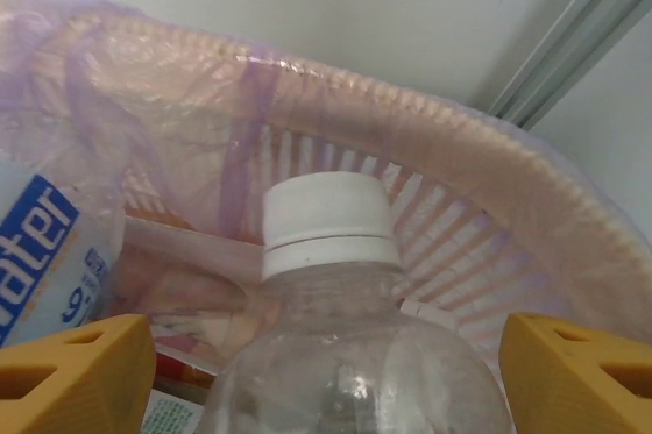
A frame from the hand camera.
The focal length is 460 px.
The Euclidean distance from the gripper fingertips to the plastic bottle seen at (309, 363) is 1.0 centimetres.
